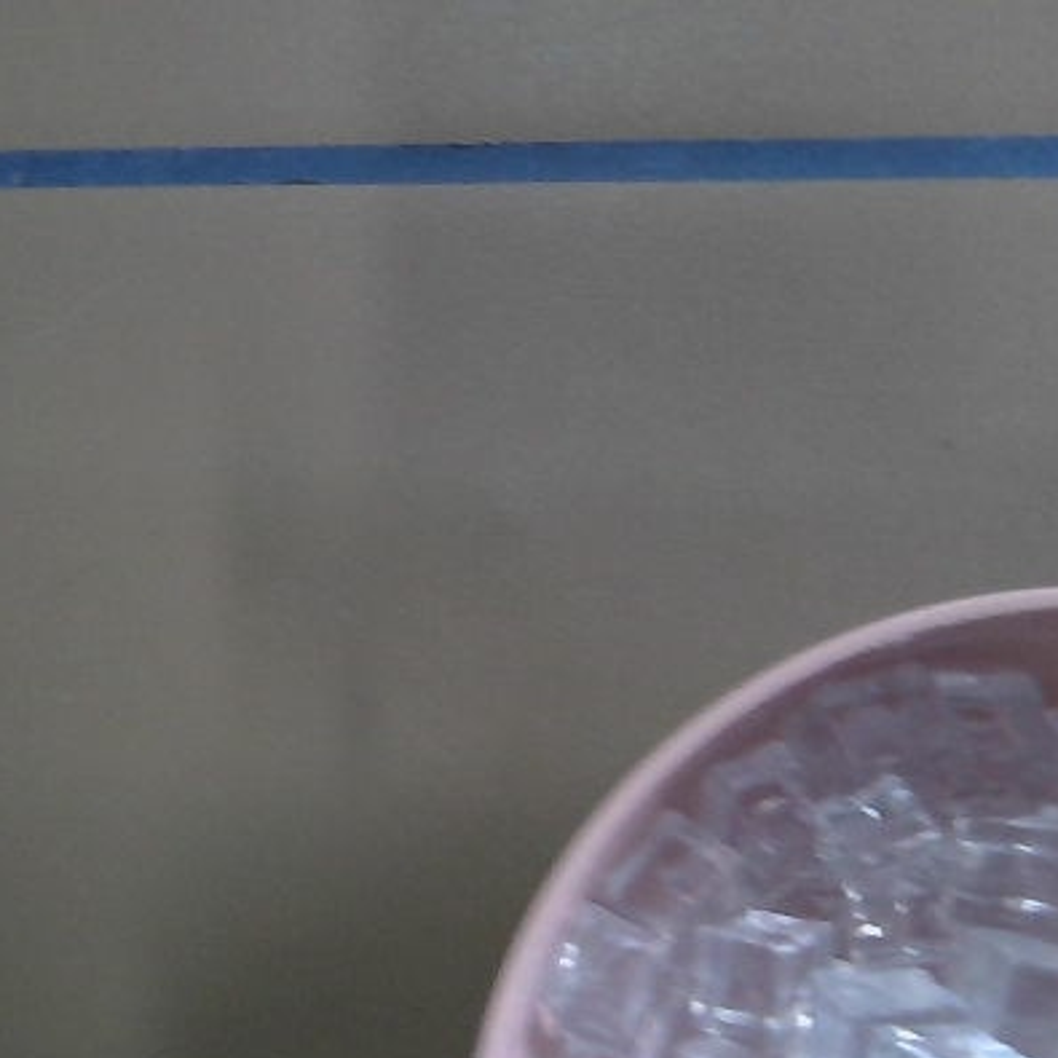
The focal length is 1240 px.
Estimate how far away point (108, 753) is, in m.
0.327
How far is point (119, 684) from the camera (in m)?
0.327
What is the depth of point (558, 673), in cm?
31.1
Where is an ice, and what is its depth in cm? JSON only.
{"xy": [1027, 989], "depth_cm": 23.8}
